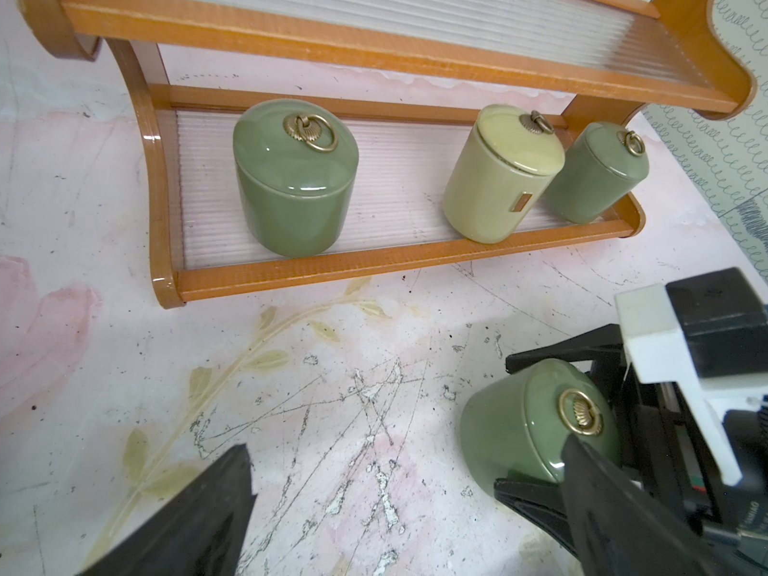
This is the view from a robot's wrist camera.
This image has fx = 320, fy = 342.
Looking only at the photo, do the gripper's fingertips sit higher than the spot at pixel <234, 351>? no
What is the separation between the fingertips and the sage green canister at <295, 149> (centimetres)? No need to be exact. 16
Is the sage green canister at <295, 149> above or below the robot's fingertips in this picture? above
